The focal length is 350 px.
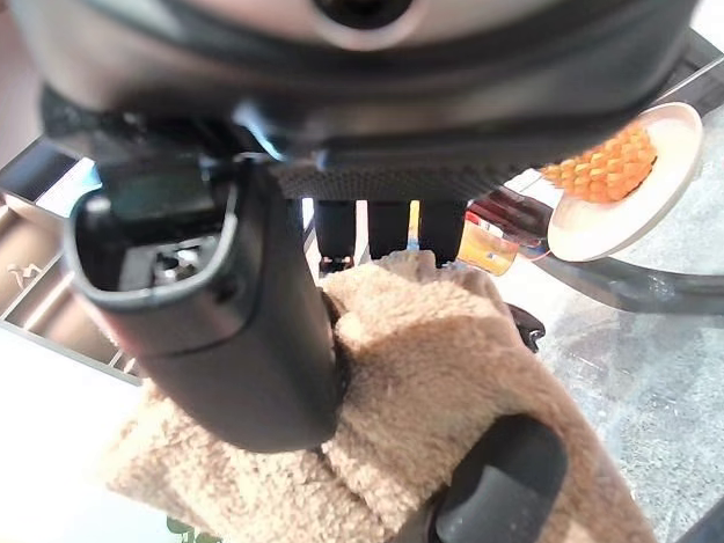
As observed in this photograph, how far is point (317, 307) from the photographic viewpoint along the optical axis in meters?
0.080

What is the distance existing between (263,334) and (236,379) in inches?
0.46

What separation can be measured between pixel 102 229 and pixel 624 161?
0.475 meters

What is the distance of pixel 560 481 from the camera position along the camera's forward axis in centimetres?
8.4

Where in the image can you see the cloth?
(452,365)

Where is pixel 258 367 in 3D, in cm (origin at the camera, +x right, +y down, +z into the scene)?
(-2.0, 1.9, 6.8)

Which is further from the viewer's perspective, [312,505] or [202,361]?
[312,505]

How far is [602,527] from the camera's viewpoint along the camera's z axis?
0.280 ft

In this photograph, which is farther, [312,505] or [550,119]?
[312,505]

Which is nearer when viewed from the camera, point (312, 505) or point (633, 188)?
point (312, 505)

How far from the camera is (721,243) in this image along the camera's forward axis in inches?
27.42

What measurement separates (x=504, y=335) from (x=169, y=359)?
83 millimetres

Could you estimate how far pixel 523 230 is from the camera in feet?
1.909

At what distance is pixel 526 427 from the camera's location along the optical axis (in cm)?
8.9

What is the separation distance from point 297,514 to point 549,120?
10.6cm

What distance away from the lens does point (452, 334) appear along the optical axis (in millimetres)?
94

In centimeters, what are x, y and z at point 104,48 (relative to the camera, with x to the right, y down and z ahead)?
(-3.4, -3.0, 4.7)

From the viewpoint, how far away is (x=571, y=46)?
0.155 feet
